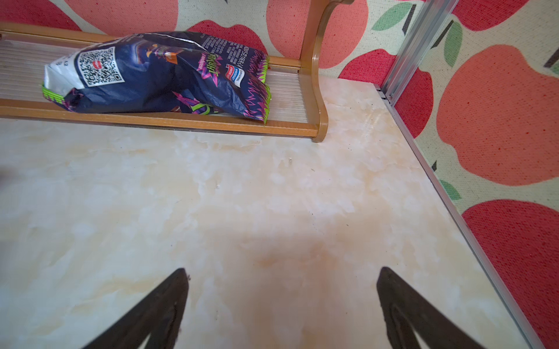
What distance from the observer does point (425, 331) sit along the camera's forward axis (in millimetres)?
68

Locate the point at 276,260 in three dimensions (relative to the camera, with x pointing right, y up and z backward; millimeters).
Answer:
(-3, -74, -170)

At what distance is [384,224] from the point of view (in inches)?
8.27

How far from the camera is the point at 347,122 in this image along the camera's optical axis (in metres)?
0.314

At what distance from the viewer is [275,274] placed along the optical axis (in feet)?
0.536

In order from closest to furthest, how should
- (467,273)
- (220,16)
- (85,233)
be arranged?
(85,233)
(467,273)
(220,16)

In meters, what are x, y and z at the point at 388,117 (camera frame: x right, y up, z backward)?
(0.193, 0.085, -0.349)

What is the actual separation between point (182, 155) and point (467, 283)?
31.3 cm

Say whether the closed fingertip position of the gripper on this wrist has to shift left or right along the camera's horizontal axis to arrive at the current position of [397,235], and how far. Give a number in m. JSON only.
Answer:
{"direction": "right", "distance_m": 0.122}

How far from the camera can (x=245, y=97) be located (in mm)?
216

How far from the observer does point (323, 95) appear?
353 mm

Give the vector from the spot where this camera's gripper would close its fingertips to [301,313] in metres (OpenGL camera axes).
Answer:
(0.015, -0.053, -0.055)

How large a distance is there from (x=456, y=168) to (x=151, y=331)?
0.404 m

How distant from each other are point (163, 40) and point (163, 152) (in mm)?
117

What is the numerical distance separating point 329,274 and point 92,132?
29.3cm

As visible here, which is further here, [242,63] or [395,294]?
[242,63]

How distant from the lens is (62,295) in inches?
5.33

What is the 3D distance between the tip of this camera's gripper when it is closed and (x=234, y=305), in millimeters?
77

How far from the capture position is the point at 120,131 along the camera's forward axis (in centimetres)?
23.2

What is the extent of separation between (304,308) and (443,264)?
0.148 meters

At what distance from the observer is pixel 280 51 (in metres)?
0.388

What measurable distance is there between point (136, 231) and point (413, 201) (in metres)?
0.294

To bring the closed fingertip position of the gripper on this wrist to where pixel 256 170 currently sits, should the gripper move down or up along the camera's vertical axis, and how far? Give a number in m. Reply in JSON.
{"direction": "up", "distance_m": 0.049}

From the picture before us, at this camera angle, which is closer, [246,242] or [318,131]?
[246,242]

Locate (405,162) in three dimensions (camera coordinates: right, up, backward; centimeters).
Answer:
(18.0, 0.8, -28.1)

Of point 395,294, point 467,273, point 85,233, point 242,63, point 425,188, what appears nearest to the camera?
point 395,294

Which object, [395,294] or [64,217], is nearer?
[395,294]
